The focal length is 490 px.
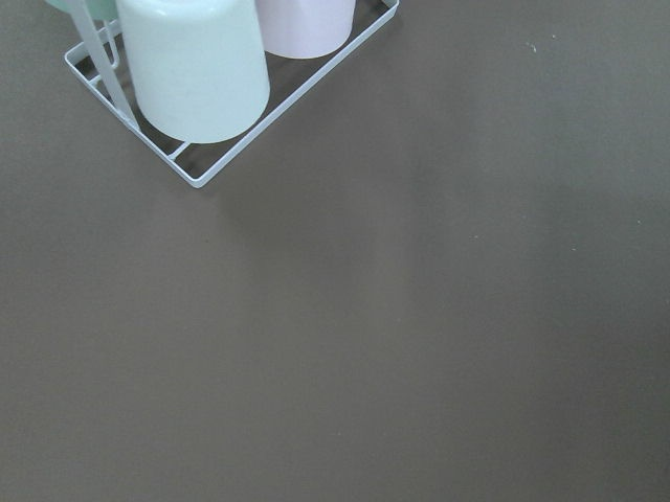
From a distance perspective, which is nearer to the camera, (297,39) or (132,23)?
(132,23)

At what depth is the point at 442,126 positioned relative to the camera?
0.393 m

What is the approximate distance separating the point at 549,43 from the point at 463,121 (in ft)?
0.397

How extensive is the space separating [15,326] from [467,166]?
0.339m

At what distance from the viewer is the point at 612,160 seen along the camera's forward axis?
0.416m

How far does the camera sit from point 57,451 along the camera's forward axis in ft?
0.969

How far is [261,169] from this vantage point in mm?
358

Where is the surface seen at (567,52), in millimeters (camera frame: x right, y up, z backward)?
(207, 179, -433)

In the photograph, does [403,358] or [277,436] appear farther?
[403,358]

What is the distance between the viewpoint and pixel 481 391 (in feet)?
1.151

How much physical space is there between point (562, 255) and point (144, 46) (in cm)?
32.9

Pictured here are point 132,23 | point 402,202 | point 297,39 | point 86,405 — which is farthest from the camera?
point 402,202

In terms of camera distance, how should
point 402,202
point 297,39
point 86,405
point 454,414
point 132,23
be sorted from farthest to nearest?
point 402,202 → point 454,414 → point 86,405 → point 297,39 → point 132,23

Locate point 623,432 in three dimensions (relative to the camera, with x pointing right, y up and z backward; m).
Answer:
(0.216, -0.134, -0.363)

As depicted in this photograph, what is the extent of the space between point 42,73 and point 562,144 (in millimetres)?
407

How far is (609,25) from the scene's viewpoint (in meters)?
0.449

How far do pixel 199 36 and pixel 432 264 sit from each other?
22.8cm

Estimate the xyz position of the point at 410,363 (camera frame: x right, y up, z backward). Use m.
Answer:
(0.054, -0.078, -0.346)

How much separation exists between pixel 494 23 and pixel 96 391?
1.397 feet

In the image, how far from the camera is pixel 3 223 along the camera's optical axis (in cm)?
31.8

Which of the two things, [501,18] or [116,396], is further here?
[501,18]

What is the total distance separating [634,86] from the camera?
0.438 metres

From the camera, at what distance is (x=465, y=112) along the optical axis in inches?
15.74
